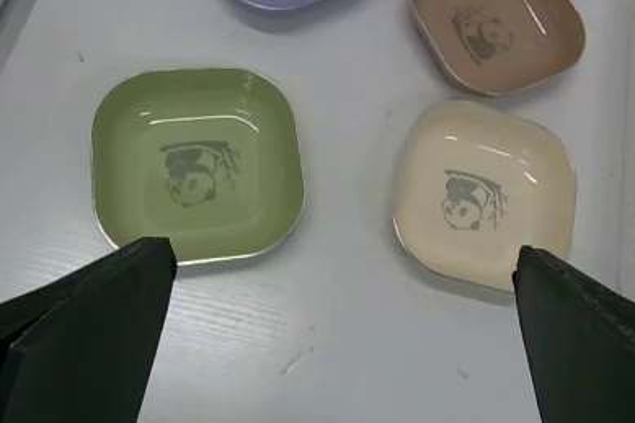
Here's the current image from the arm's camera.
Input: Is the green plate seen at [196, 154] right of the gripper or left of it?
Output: Left, judging by the image.
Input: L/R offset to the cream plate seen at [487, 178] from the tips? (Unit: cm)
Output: For the cream plate seen at [487, 178]: 10.4 cm right.
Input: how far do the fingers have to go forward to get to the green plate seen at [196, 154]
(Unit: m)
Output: About 0.240 m, forward only.
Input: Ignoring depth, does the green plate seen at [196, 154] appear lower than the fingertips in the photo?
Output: No.
